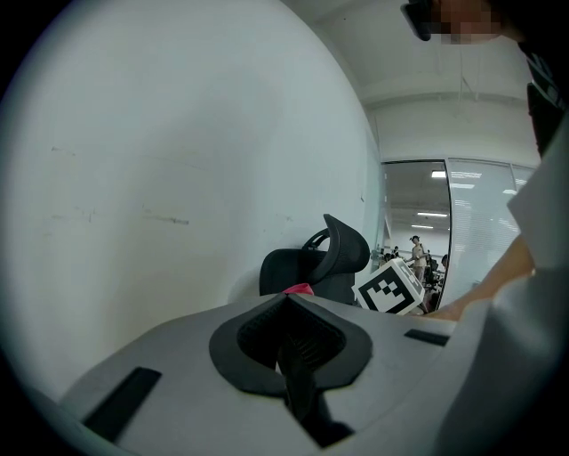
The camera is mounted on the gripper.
Give me the depth of the surface at 196,126. No need to be exact.
Answer: 20 centimetres
From this vantage point, how far off is the surface at 260,289? No need to be exact.
Answer: 21 centimetres
If I drew a straight line from the surface at 196,126 to the surface at 364,257, how long would it be? No need to be exact.
Answer: 63 centimetres
Is the separation between the surface at 364,257 and the camera under 25 centimetres? Reply YES or NO.
Answer: NO
Compute the norm of the vector from the surface at 188,283 to the surface at 380,166. No need to be exact.
Answer: 222 centimetres
Depth to the surface at 196,315, please. No need to be exact.
Answer: 7 centimetres
